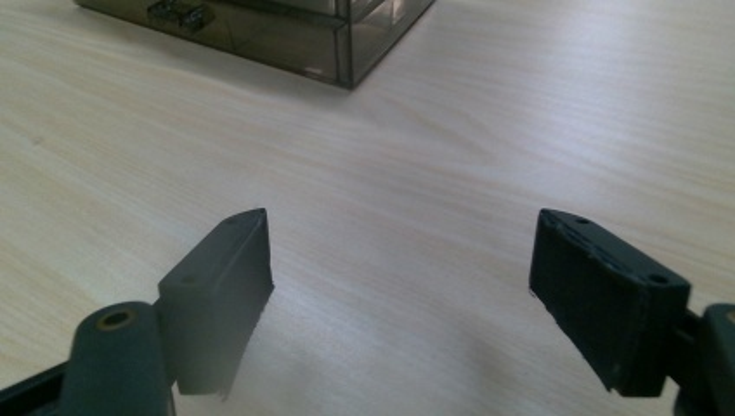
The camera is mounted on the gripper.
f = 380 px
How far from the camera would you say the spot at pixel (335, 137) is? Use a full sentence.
Relative to the camera, the spot at pixel (335, 137) sits at a depth of 181 mm.
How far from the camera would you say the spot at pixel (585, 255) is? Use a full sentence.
Relative to the camera, the spot at pixel (585, 255) sits at a depth of 76 mm.
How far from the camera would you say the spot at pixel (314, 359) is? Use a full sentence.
Relative to the camera, the spot at pixel (314, 359) sits at a depth of 118 mm.
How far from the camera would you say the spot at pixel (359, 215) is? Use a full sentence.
Relative to the camera, the spot at pixel (359, 215) sits at a depth of 152 mm.
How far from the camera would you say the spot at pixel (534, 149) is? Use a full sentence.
Relative to the camera, the spot at pixel (534, 149) sits at a depth of 174 mm.
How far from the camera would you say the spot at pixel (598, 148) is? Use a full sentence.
Relative to the camera, the spot at pixel (598, 148) sits at a depth of 174 mm.
